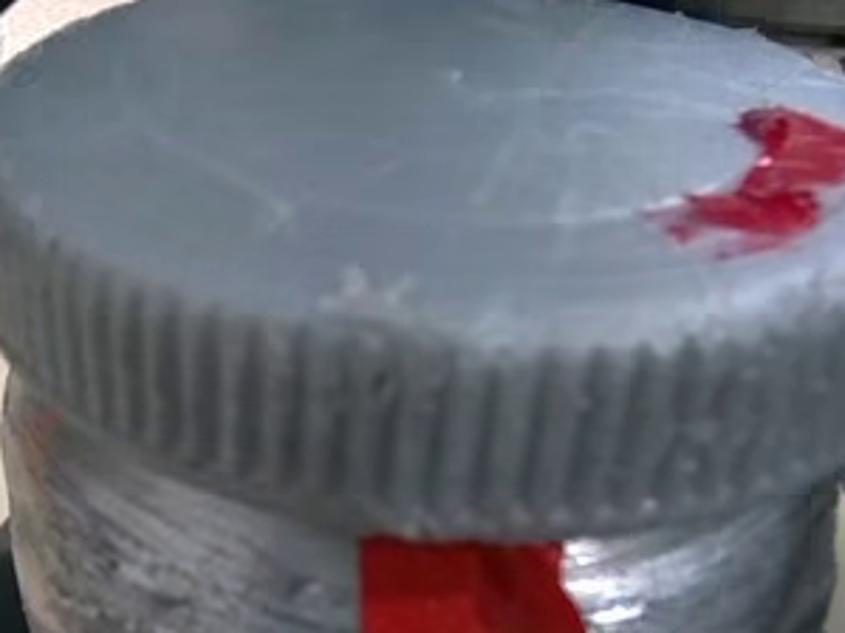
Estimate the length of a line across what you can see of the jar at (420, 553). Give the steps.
Actual size ≈ 4.4 cm
Edge pixels: (15, 553), (829, 553)
Size in the image = 829 − 15 = 814 px
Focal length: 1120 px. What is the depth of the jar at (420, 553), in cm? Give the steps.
Depth = focal length × actual size / size in the image = 1120 × 4.4 / 814 = 6.1 cm
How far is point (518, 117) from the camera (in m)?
0.061
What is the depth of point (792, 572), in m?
0.057
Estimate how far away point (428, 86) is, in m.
0.063
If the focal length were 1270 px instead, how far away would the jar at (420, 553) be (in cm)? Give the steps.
Depth = focal length × actual size / size in the image = 1270 × 4.4 / 814 = 6.9 cm
